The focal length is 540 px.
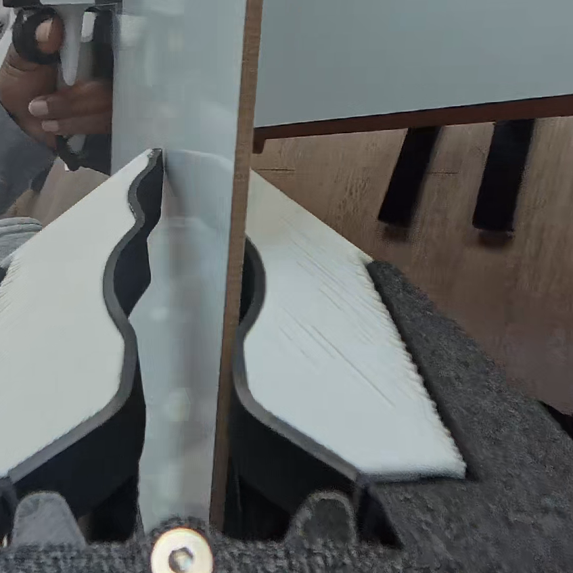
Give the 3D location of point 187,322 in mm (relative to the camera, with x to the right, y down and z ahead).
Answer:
(-23, 7, 120)

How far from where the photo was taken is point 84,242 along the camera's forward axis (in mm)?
95

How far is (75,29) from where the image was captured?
0.876 ft

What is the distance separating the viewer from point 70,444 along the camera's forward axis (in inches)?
2.58

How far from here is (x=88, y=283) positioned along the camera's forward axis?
0.284 feet

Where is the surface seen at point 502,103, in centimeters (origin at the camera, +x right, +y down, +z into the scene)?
(14.9, -13.5, 40.9)

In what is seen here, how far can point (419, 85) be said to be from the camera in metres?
0.456

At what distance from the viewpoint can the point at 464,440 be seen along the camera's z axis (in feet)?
0.247

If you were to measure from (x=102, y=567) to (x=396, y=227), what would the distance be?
1315mm

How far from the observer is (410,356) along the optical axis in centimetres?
8.5

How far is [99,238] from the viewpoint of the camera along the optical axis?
0.096 metres

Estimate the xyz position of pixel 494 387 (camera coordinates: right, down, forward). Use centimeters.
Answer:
(2.7, 1.2, 8.3)

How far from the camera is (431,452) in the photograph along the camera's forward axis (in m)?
0.074
